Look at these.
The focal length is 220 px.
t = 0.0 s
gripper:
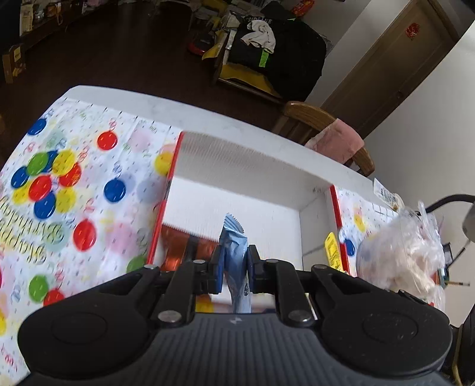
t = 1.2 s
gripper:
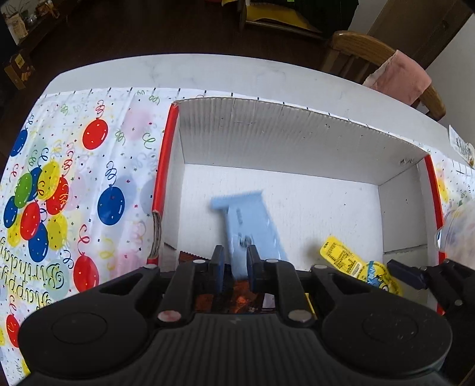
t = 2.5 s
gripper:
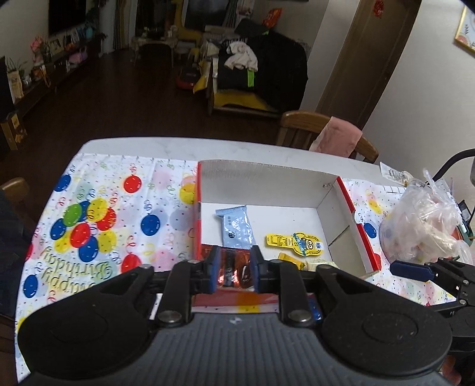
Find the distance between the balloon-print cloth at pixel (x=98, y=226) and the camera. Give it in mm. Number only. 357
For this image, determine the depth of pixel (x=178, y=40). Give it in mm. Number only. 3423
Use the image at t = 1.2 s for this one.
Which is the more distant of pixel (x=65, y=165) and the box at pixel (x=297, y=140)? pixel (x=65, y=165)
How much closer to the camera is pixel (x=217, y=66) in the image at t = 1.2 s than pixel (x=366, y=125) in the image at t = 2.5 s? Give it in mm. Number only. 816
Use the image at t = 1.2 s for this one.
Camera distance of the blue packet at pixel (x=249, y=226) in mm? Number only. 224
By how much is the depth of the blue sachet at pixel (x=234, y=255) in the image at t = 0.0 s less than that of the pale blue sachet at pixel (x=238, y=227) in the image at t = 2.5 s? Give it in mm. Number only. 260
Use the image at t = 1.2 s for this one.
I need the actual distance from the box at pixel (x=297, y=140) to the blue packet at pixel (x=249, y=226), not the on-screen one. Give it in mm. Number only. 98
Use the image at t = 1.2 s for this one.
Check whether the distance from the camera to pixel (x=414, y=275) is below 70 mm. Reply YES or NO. NO
